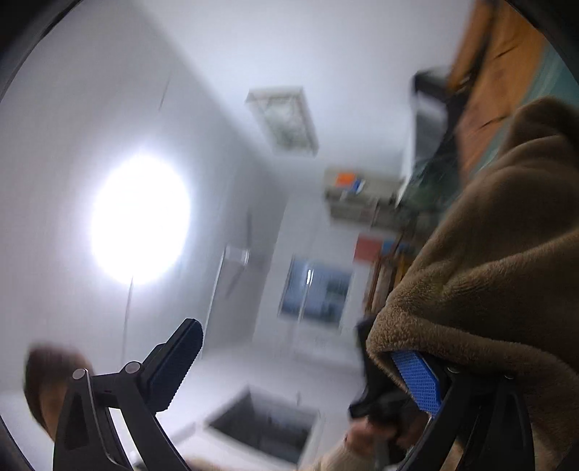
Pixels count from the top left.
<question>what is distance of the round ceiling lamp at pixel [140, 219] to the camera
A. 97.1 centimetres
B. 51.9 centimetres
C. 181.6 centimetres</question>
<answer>C</answer>
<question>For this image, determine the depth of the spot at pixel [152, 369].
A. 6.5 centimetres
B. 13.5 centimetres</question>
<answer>A</answer>
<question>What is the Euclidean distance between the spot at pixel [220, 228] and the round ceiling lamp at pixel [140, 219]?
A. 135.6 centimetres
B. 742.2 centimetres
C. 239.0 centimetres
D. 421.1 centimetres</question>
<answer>A</answer>
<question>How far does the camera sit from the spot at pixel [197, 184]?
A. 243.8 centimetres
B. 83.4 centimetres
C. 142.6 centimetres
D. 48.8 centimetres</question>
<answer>A</answer>
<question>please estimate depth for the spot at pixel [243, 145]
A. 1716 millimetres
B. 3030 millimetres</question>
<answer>B</answer>
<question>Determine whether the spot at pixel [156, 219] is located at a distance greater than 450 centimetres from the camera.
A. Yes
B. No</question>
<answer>B</answer>
